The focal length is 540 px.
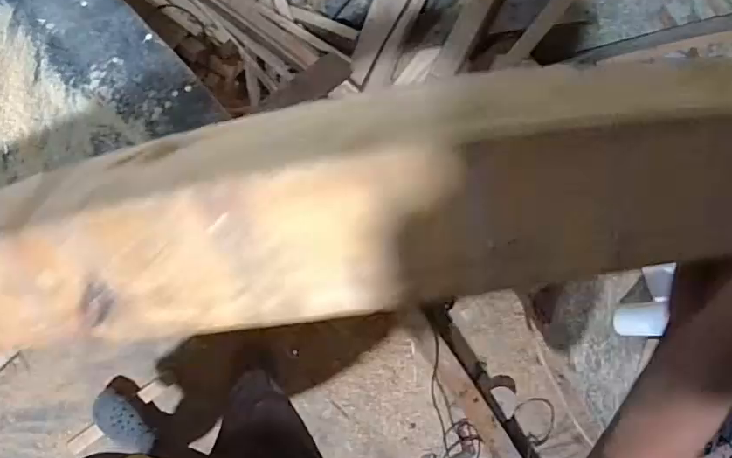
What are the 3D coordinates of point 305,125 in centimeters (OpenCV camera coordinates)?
(-2.2, -4.0, 20.4)

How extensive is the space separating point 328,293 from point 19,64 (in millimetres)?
605

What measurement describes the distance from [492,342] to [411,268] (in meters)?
1.573

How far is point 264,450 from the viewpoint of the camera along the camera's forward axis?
25.74 inches

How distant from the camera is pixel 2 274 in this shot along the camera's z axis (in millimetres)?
201

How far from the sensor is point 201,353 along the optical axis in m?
1.321

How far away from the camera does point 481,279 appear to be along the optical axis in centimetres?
20.8

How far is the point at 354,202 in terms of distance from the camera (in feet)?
0.622

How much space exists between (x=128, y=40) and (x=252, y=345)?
0.945 meters

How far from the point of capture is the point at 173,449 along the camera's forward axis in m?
1.308

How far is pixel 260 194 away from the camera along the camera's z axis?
18.6 centimetres

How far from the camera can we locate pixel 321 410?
4.754 ft

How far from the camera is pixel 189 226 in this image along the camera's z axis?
0.191 m

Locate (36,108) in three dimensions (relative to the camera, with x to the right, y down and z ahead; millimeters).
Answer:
(-403, -167, 574)

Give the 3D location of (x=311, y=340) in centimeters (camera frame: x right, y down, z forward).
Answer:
(-14.9, 31.0, 146.8)
